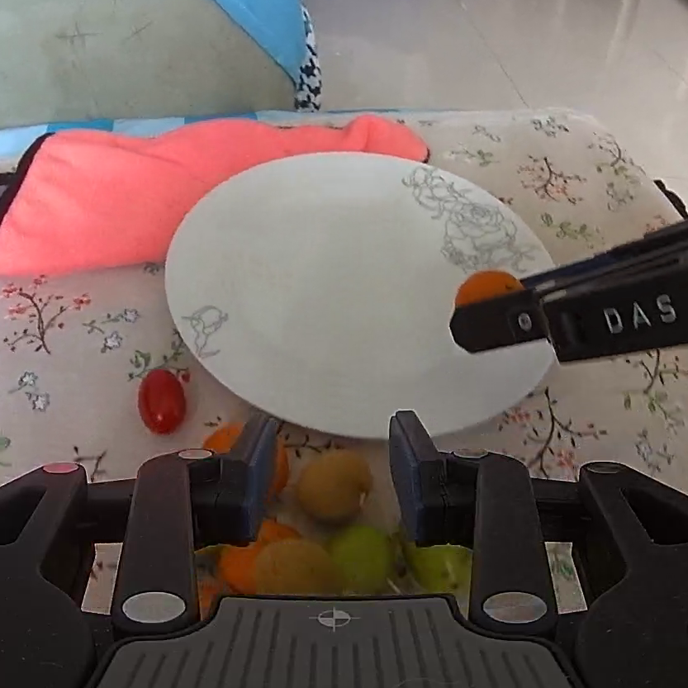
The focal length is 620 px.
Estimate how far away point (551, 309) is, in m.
0.16
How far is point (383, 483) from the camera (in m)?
0.24
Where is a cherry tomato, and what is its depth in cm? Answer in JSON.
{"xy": [163, 402], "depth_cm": 24.4}
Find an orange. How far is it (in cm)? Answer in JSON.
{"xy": [485, 282], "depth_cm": 22.8}
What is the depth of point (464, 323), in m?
0.22
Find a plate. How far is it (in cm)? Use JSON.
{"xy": [335, 304], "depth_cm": 30.5}
